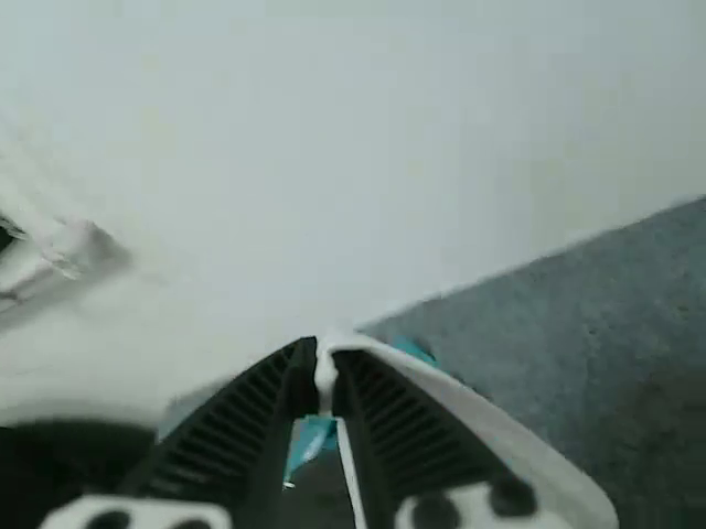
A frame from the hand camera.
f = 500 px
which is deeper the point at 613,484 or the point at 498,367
the point at 498,367
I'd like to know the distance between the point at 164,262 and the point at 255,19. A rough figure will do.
approximately 27 cm
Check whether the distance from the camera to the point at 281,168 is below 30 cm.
no
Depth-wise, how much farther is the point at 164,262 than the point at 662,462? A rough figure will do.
approximately 19 cm
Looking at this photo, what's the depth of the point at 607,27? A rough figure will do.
approximately 38 cm
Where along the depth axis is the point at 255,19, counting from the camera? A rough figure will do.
approximately 37 cm
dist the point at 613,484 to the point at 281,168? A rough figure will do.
approximately 37 cm
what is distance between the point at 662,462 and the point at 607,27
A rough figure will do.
approximately 32 cm
